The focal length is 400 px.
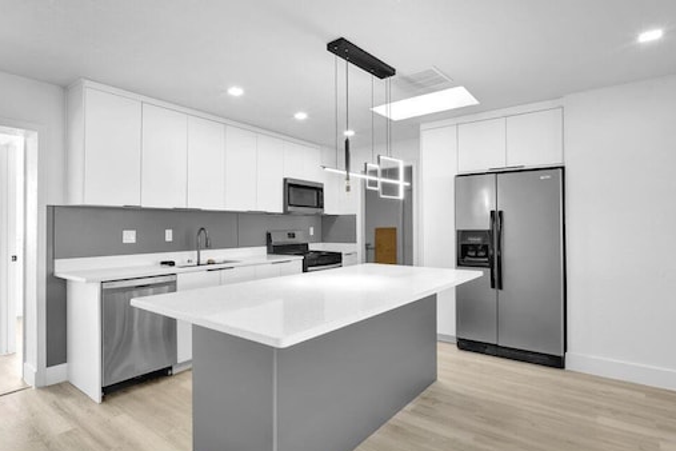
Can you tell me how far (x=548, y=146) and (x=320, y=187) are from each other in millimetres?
2721

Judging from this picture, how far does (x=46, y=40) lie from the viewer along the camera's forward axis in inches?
89.5

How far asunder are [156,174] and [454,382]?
3.06 metres

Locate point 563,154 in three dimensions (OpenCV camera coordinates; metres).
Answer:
(2.02, -0.65, 3.78)

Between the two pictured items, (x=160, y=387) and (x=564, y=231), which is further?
(x=564, y=231)

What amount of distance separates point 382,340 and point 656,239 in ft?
8.04

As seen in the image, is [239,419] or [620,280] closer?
[239,419]

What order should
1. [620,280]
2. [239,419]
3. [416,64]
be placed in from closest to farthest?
[239,419] < [416,64] < [620,280]

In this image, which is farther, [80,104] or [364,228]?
[364,228]

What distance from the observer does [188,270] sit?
329 centimetres

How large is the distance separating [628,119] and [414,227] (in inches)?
102

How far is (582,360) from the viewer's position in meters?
3.63

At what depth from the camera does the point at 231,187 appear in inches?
163

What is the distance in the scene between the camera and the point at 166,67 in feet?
9.01

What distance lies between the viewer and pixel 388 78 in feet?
9.99

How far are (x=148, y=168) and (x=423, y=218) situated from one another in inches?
113

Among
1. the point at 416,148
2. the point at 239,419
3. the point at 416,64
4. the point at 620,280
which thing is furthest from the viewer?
the point at 416,148

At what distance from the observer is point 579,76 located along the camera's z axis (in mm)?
3245

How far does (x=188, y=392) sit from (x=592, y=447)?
2.60 m

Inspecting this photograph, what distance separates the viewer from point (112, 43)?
2.35 metres

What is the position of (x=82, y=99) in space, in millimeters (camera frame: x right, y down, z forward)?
(-1978, -972, 2890)

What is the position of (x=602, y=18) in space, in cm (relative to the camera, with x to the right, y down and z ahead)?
(145, -115, 232)

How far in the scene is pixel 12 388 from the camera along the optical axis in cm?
283
